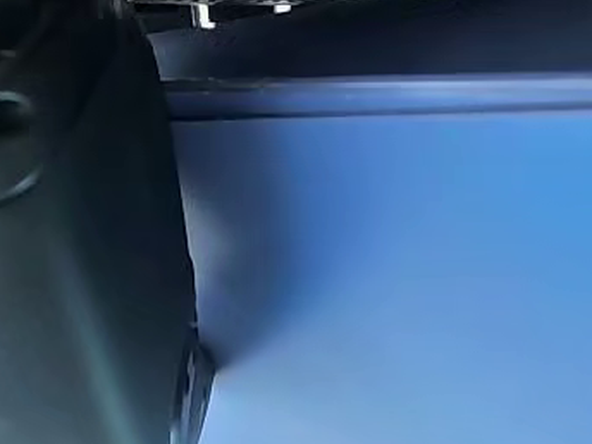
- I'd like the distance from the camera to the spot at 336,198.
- 9.2 cm.
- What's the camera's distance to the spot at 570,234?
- 8.4 cm.
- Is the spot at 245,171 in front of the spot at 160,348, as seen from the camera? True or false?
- False.
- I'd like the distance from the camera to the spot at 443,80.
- 7.8 cm.
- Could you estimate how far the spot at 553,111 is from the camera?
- 7.5 cm.
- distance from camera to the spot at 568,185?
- 8.0 cm.
